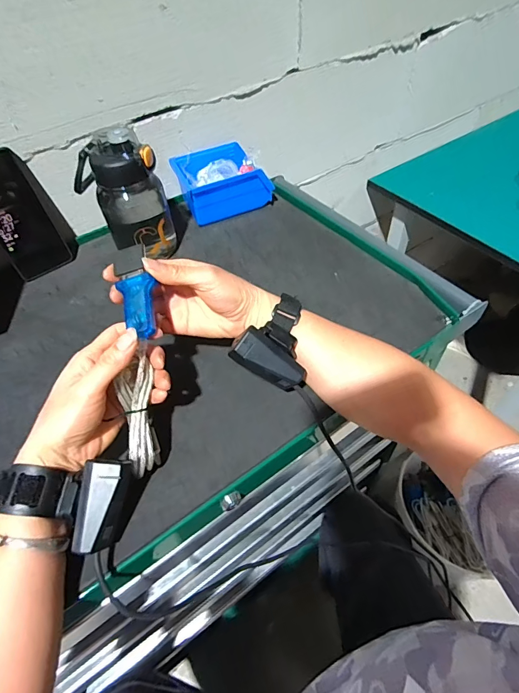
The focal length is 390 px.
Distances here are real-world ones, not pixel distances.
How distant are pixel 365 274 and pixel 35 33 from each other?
1.584 ft

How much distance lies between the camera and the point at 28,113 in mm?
480

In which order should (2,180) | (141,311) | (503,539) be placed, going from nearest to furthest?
(503,539) < (141,311) < (2,180)

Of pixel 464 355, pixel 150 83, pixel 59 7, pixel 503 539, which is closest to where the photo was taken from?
pixel 503 539

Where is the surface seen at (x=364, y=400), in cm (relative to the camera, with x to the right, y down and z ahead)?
(9.8, 5.1, 36.2)

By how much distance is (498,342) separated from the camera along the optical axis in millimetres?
1630

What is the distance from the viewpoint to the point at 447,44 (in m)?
0.819

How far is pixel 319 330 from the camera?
1.242 feet

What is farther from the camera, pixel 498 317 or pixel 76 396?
pixel 498 317

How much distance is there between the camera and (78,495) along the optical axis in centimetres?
30.5

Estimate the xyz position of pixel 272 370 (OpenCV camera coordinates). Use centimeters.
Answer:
(1.2, 2.2, 35.6)

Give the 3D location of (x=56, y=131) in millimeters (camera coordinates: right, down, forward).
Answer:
(-268, -283, 509)

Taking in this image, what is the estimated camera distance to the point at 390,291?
50.3 cm

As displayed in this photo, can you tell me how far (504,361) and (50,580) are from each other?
1810 millimetres

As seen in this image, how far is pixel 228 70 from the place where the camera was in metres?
0.585

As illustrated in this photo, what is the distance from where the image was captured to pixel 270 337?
0.362 meters

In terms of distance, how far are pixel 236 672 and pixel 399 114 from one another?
4.552 ft

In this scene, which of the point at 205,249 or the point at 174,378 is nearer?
the point at 174,378

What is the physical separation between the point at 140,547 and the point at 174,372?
0.593ft

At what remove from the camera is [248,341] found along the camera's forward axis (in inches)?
13.79

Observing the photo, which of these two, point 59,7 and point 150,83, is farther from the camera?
point 150,83

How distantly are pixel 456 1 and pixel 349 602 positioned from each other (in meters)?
1.113

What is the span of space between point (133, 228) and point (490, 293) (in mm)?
1521
